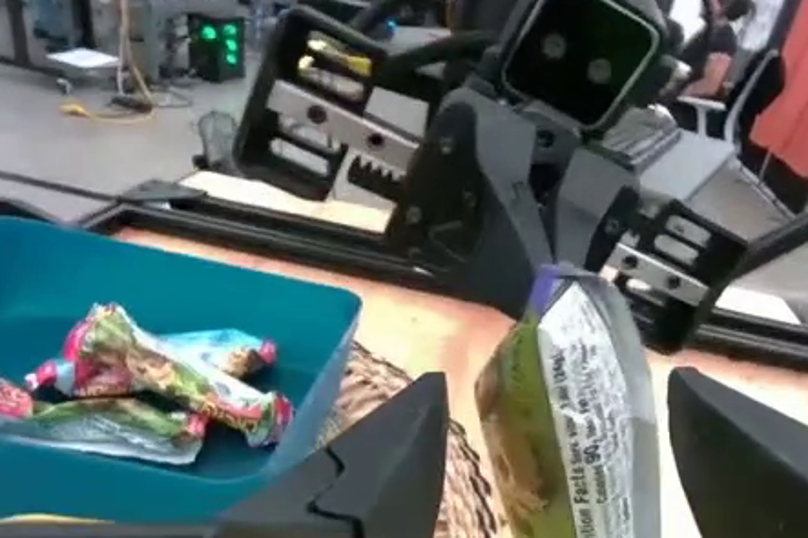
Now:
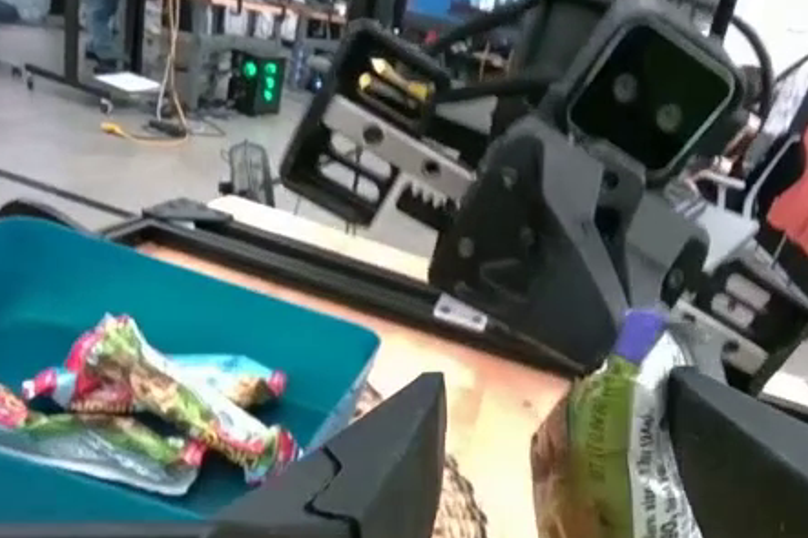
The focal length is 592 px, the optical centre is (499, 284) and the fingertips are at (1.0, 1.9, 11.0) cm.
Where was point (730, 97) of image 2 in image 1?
[655, 47]
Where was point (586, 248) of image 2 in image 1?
[516, 209]
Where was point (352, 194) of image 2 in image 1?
[307, 171]
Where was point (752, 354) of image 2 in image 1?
[694, 288]
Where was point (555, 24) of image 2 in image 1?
out of view
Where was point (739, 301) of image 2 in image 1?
[681, 240]
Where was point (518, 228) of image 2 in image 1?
[460, 192]
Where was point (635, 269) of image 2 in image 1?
[565, 223]
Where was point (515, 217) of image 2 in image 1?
[456, 182]
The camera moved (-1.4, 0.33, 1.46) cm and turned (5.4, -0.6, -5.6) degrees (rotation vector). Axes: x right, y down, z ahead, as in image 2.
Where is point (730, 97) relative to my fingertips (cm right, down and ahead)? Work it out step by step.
In image 1: (655, 47)
Lens distortion: small
Corrected for the turn = (655, 47) rotated by (-5.4, 0.6, 5.6) degrees = (676, 125)
Disparity in x = 676 - 730 = -54 px
Pixels from centre = 676 - 499 = 177 px
Depth = (focal length * move right - pixels from centre * move ahead) / disparity = (592 * (-1.4) - 177 * 1.46) / (-54) = (-828.8 - 258.42) / (-54) = -1087.22 / (-54) = 20.1 cm
Right of the camera = (x - centre x) * depth / focal length = (730 - 499) * 20.1 / 592 = 7.8 cm
Down from the camera = (y - centre y) * depth / focal length = (97 - 284) * 20.1 / 592 = -6.3 cm
From the fingertips = (right, down, depth) - fingertips = (7.8, -6.3, 20.1) - (1.0, 1.9, 11.0) = (6.8, -8.2, 9.1) cm
Would closing now pinch that exact spot? no
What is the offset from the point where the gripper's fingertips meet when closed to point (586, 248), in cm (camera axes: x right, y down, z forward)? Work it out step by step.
In image 1: (516, 209)
Lens distortion: small
Corrected for the turn = (516, 209) rotated by (-5.4, 0.6, 5.6) degrees = (527, 267)
Disparity in x = 527 - 586 = -59 px
Pixels from centre = 527 - 499 = 28 px
Depth = (focal length * move right - pixels from centre * move ahead) / disparity = (592 * (-1.4) - 28 * 1.46) / (-59) = (-828.8 - 40.88) / (-59) = -869.68 / (-59) = 14.7 cm
Right of the camera = (x - centre x) * depth / focal length = (586 - 499) * 14.7 / 592 = 2.2 cm
Down from the camera = (y - centre y) * depth / focal length = (248 - 284) * 14.7 / 592 = -0.9 cm
From the fingertips = (right, down, depth) - fingertips = (2.2, -0.9, 14.7) - (1.0, 1.9, 11.0) = (1.2, -2.8, 3.7) cm
Would closing now pinch that exact spot? no
